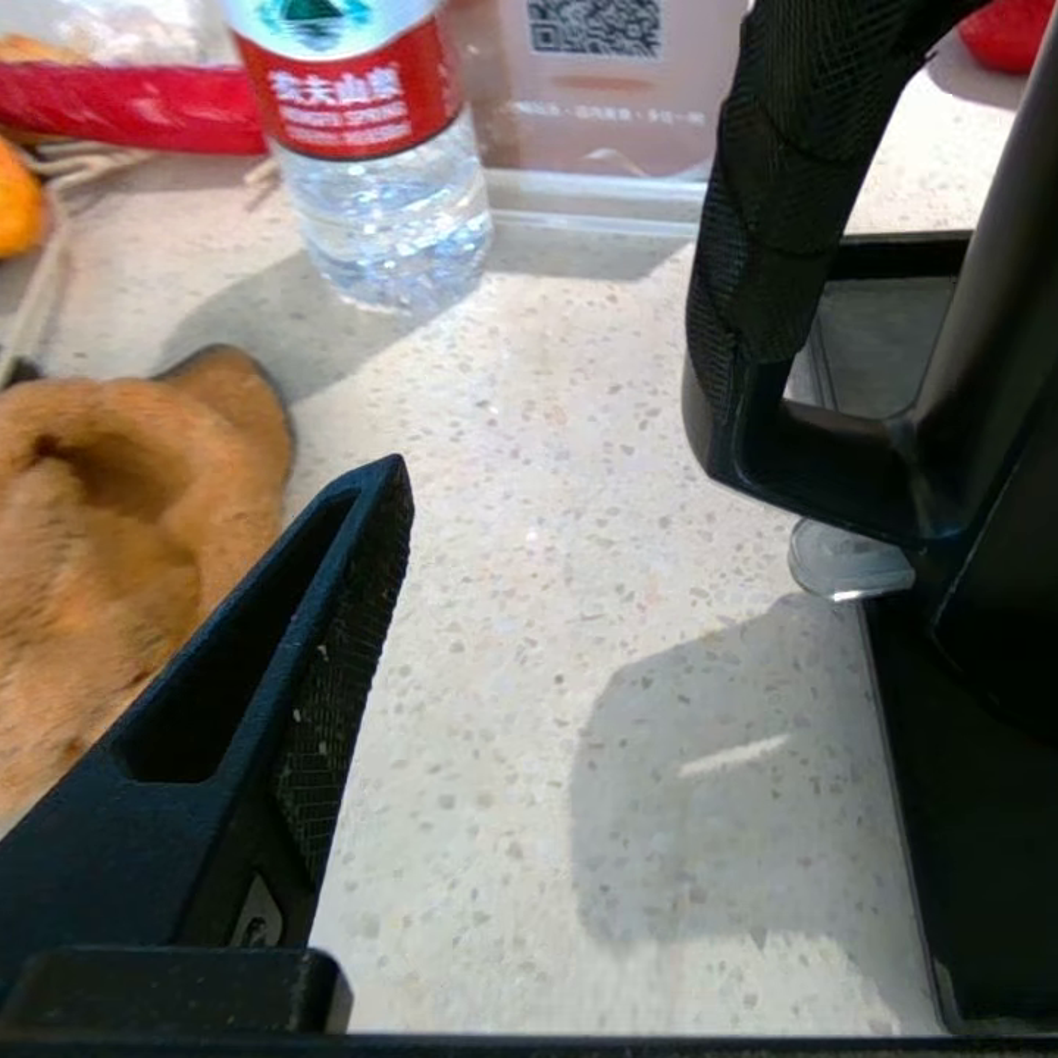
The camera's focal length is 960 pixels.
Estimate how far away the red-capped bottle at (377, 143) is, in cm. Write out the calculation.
Real size ~ 6.0 cm
Endpoints: (281, 169), (471, 119)
Size in pixels = sqrt((471 - 281)**2 + (169 - 119)**2) = 196 px
Depth = focal length * real size / size in pixels = 960 * 6.0 / 196 = 29.4 cm
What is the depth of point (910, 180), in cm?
37.7
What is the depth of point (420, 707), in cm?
24.7
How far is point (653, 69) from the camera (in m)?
0.33
